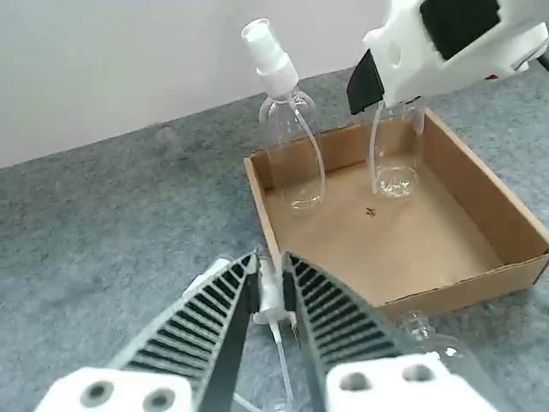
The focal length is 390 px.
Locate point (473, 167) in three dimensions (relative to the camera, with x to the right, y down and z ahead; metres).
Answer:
(0.135, -0.026, 0.265)

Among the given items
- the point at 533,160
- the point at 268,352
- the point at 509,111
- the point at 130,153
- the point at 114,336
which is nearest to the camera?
the point at 268,352

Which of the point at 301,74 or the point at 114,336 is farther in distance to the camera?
the point at 301,74

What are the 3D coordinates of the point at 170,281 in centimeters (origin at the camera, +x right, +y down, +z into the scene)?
(-7.7, 5.5, 28.6)

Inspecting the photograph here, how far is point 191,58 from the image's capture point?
15.60 inches

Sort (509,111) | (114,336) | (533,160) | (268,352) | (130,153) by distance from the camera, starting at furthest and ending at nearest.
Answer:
(130,153)
(509,111)
(533,160)
(114,336)
(268,352)

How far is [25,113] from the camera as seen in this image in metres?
0.390

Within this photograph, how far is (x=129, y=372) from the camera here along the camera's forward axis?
0.081 m

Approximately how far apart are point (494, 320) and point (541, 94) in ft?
0.818

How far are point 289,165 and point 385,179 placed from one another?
0.086 metres

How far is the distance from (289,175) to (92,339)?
0.179 metres

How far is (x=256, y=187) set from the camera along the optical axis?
281 mm

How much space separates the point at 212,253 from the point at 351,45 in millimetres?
286

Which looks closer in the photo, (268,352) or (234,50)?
(268,352)

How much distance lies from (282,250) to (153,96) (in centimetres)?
23.5

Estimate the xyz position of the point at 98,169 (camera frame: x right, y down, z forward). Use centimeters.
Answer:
(-17.7, -3.7, 39.1)

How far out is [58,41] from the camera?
35.6 cm

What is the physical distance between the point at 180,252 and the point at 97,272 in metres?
0.066

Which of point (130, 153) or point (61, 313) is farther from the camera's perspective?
point (130, 153)

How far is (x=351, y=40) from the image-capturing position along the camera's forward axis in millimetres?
428

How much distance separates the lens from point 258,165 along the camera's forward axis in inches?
12.21

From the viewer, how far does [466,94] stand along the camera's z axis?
0.381 m

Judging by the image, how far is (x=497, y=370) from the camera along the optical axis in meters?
0.211
